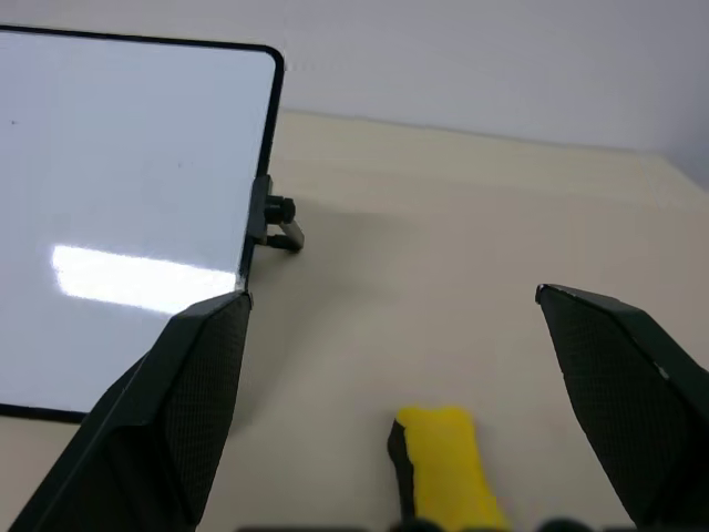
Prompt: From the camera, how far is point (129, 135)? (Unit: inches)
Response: 8.6in

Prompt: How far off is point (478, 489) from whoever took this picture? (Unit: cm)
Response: 17.0cm

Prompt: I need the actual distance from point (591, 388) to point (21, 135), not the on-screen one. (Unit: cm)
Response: 26.5cm

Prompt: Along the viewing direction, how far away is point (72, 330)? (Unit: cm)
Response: 19.3cm

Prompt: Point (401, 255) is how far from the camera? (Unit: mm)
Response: 295mm

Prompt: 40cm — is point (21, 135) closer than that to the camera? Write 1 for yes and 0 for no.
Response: 1

